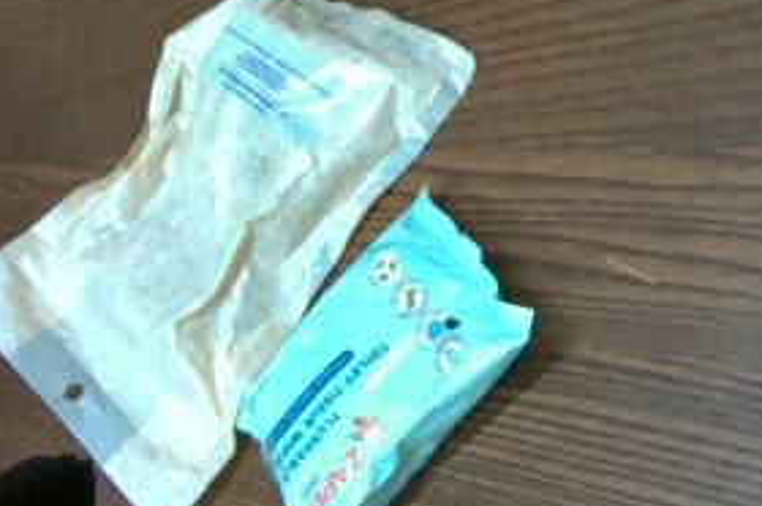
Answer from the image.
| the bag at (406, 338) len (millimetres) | 107 |
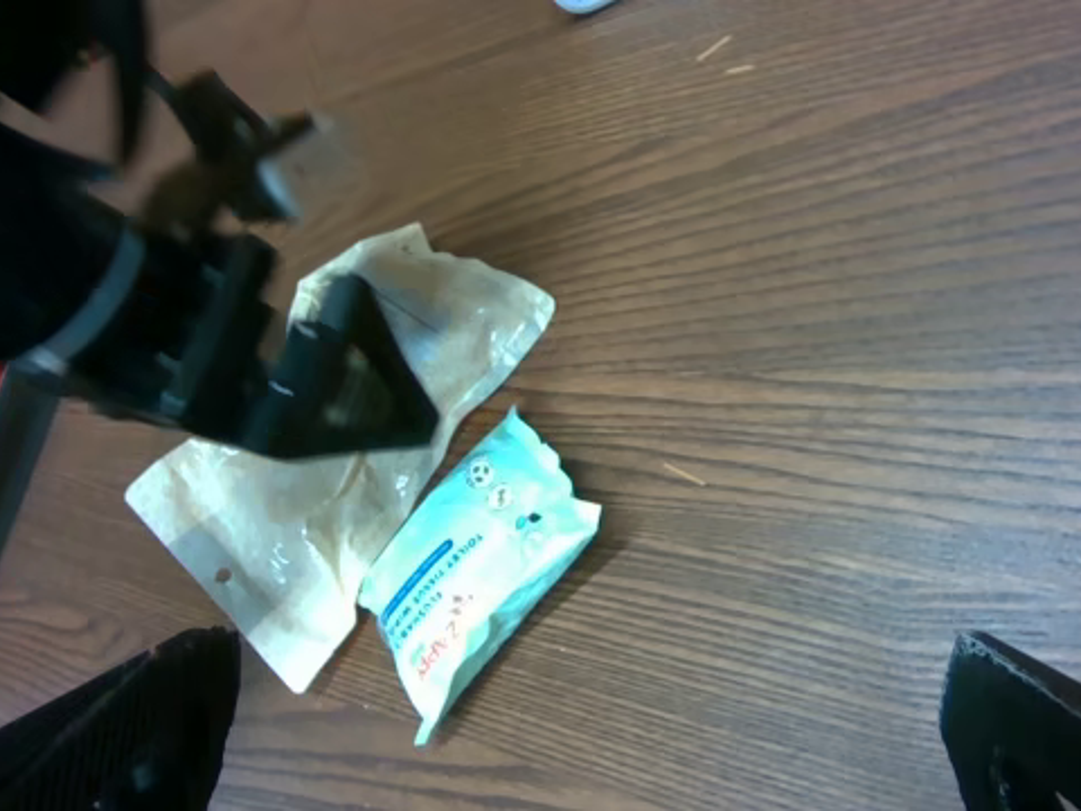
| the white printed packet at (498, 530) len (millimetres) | 108 |
